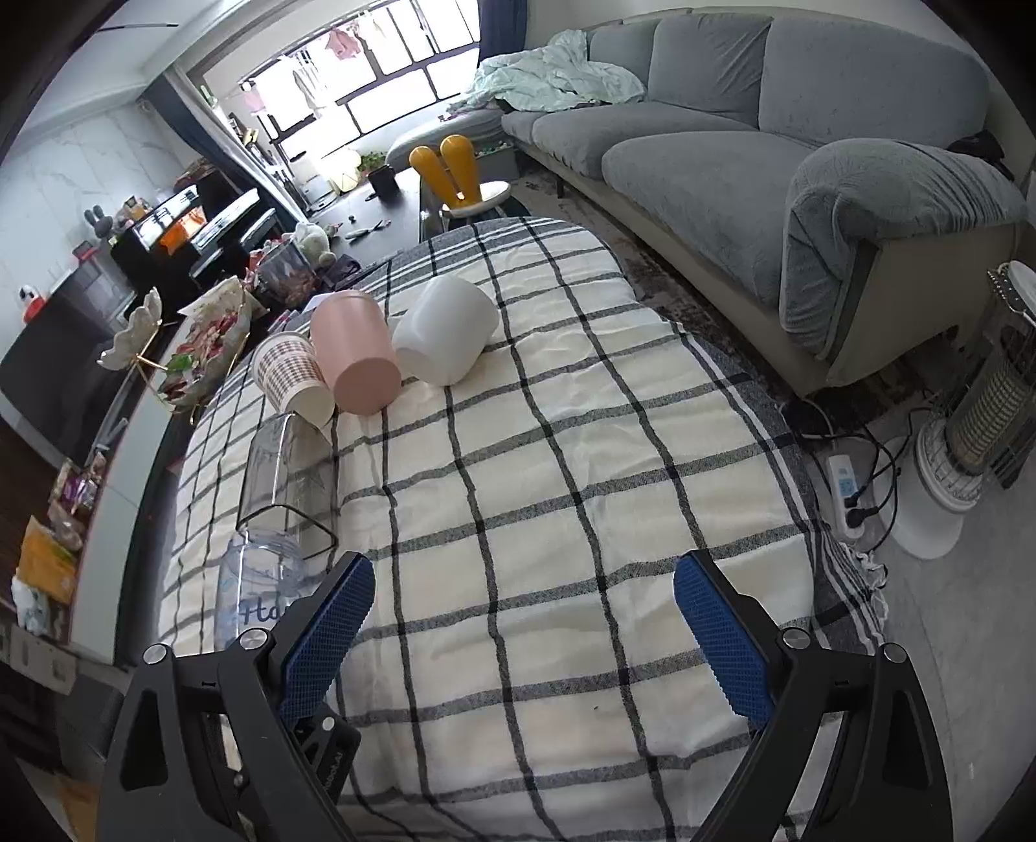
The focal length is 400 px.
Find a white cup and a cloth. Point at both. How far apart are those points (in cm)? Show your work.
White cup: pixel (440, 337), depth: about 26.5 cm
Cloth: pixel (526, 685), depth: about 17.3 cm
Difference across the image: about 20.2 cm
Depth difference = 26.5 - 17.3 = 9.2 cm
Straight-line distance = sqrt(difference across the image^2 + depth difference^2) = sqrt(20.2^2 + 9.2^2) = 22.2 cm
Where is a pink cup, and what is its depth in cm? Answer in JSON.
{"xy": [350, 337], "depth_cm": 28.9}
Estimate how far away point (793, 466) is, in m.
0.192
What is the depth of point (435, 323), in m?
0.264
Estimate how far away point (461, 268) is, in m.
0.408
